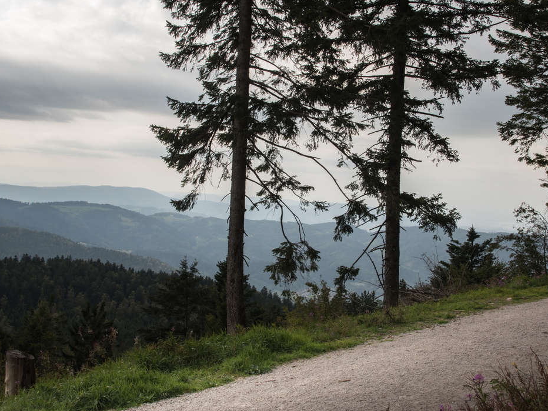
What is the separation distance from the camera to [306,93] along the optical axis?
390 inches

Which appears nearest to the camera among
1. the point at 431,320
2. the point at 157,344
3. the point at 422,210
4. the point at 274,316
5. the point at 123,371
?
the point at 123,371

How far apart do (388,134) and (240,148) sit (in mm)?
3966

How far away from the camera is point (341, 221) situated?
10943mm

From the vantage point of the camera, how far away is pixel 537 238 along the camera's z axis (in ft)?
55.3

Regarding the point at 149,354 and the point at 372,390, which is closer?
the point at 372,390

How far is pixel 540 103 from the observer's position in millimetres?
16351

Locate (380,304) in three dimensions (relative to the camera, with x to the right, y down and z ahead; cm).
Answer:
(331, 306, 1364)

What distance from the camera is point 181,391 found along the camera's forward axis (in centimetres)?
599

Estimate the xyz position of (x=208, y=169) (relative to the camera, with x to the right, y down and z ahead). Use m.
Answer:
(-1.66, -0.92, 10.79)

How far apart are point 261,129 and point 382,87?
377 centimetres

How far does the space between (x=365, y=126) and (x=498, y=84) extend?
12.6 feet

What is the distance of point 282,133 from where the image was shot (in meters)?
10.2

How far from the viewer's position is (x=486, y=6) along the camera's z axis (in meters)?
10.9

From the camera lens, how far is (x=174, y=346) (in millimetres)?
7365

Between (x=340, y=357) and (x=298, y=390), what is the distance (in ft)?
5.65

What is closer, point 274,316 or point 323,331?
point 323,331

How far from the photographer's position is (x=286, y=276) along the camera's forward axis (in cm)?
1059

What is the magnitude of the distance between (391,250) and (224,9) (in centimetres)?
746

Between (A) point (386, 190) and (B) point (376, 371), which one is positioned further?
(A) point (386, 190)

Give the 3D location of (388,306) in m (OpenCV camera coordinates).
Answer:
(2.99, 2.59, 11.43)

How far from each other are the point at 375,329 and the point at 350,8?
7560mm

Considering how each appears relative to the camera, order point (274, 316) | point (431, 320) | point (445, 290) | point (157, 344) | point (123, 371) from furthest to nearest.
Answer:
point (274, 316)
point (445, 290)
point (431, 320)
point (157, 344)
point (123, 371)
